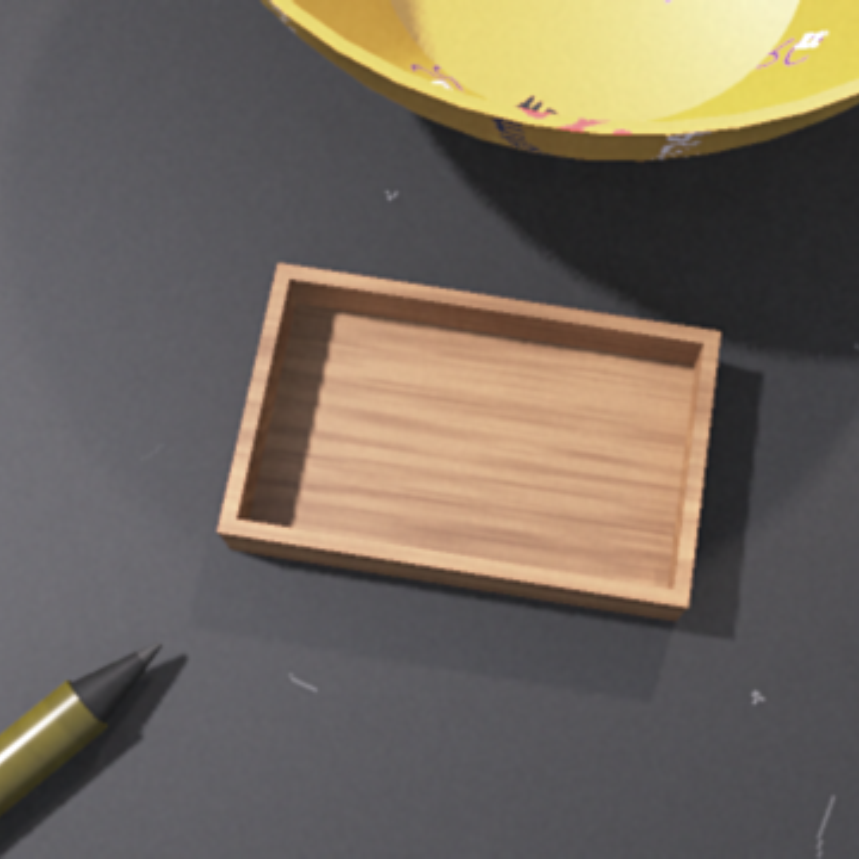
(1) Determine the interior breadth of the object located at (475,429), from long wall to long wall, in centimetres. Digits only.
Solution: 4.6
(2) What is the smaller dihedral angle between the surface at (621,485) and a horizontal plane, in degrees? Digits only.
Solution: 0
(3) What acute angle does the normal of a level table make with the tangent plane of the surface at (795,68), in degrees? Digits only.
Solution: 37
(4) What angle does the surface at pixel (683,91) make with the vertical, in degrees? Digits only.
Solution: 90
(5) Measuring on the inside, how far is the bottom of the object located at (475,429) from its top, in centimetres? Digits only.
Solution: 1.1
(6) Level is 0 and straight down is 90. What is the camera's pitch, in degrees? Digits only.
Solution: 72
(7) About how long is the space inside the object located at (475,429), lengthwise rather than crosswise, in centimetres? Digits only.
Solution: 7.6
